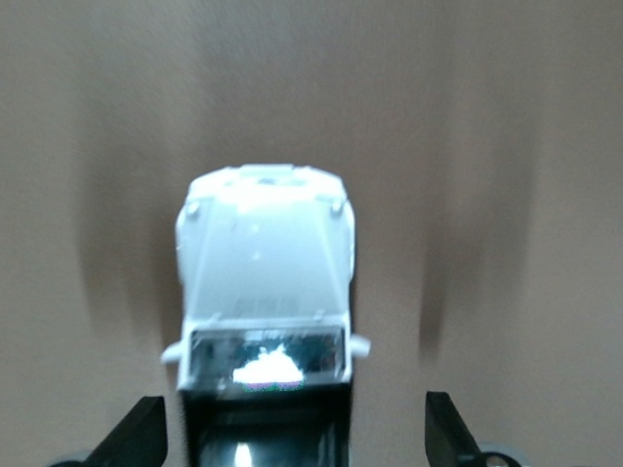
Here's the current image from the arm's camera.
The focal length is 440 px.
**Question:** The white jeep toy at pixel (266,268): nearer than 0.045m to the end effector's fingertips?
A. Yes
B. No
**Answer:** B

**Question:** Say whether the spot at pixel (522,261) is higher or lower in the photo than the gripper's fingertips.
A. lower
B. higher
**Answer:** B

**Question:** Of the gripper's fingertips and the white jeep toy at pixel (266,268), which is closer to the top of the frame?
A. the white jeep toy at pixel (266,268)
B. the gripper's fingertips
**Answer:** A

